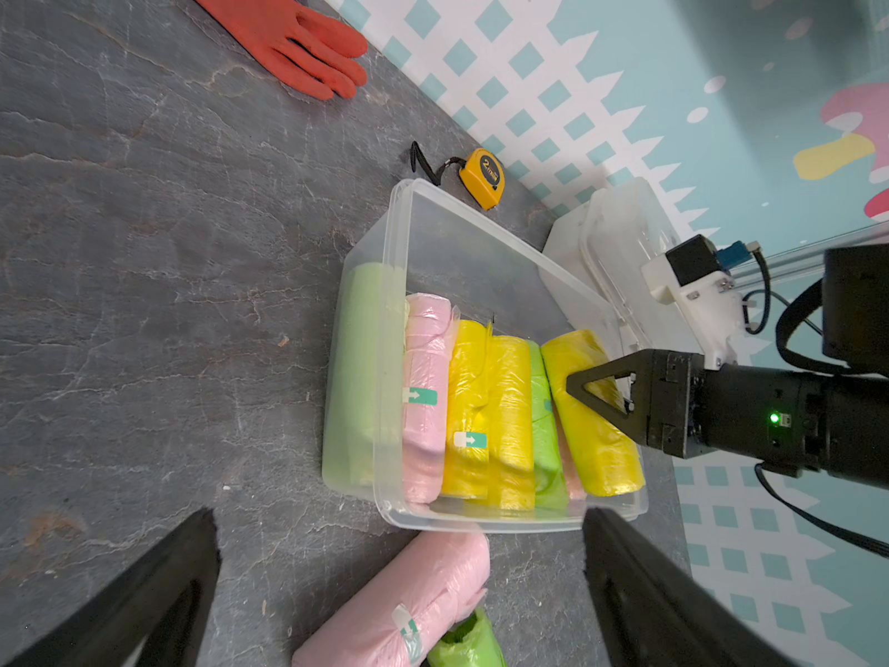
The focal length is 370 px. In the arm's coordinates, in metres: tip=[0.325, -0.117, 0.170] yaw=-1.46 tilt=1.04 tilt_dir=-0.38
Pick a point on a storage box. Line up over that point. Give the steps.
Storage box: at (437, 230)
Where the gripper would land: (222, 509)
Gap right in the image ≈ 0.098 m
Gap up in the image ≈ 0.172 m
Image right, in the arm's axes = (cos(yaw), sin(yaw)) = (cos(-1.46), sin(-1.46)) = (0.111, -0.994)
Image up, in the arm's axes = (-sin(yaw), cos(yaw)) = (0.994, 0.111)
Move = gap right * image right + gap up * image up = 0.098 * (0.111, -0.994) + 0.172 * (0.994, 0.111) = (0.182, -0.078) m
Target = tip + move = (0.325, -0.117) + (0.182, -0.078) = (0.507, -0.195) m
Length of the move = sqrt(0.182^2 + (-0.078)^2) = 0.198 m
Lined up to begin with (within 0.02 m)? 0.198 >= 0.02, so no
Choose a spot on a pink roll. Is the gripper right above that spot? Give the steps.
Pink roll: at (430, 589)
Where the gripper would land: (222, 509)
Gap right in the image ≈ 0.118 m
Gap up in the image ≈ -0.043 m
Image right, in the arm's axes = (cos(yaw), sin(yaw)) = (cos(-1.46), sin(-1.46)) = (0.111, -0.994)
Image up, in the arm's axes = (-sin(yaw), cos(yaw)) = (0.994, 0.111)
Move = gap right * image right + gap up * image up = 0.118 * (0.111, -0.994) + (-0.043) * (0.994, 0.111) = (-0.030, -0.122) m
Target = tip + move = (0.325, -0.117) + (-0.030, -0.122) = (0.295, -0.239) m
Length of the move = sqrt((-0.030)^2 + (-0.122)^2) = 0.126 m
Lined up (within 0.02 m)? 0.126 >= 0.02, so no
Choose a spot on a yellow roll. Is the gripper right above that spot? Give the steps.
Yellow roll: at (467, 392)
Where the gripper would land: (222, 509)
Gap right in the image ≈ 0.153 m
Gap up in the image ≈ 0.075 m
Image right, in the arm's axes = (cos(yaw), sin(yaw)) = (cos(-1.46), sin(-1.46)) = (0.111, -0.994)
Image up, in the arm's axes = (-sin(yaw), cos(yaw)) = (0.994, 0.111)
Move = gap right * image right + gap up * image up = 0.153 * (0.111, -0.994) + 0.075 * (0.994, 0.111) = (0.092, -0.144) m
Target = tip + move = (0.325, -0.117) + (0.092, -0.144) = (0.417, -0.261) m
Length of the move = sqrt(0.092^2 + (-0.144)^2) = 0.171 m
Lined up (within 0.02 m)? 0.171 >= 0.02, so no
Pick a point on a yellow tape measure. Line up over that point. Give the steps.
Yellow tape measure: at (482, 174)
Where the gripper would land: (222, 509)
Gap right in the image ≈ 0.222 m
Gap up in the image ≈ 0.325 m
Image right, in the arm's axes = (cos(yaw), sin(yaw)) = (cos(-1.46), sin(-1.46)) = (0.111, -0.994)
Image up, in the arm's axes = (-sin(yaw), cos(yaw)) = (0.994, 0.111)
Move = gap right * image right + gap up * image up = 0.222 * (0.111, -0.994) + 0.325 * (0.994, 0.111) = (0.348, -0.185) m
Target = tip + move = (0.325, -0.117) + (0.348, -0.185) = (0.673, -0.302) m
Length of the move = sqrt(0.348^2 + (-0.185)^2) = 0.394 m
Lined up to begin with (within 0.02 m)? 0.394 >= 0.02, so no
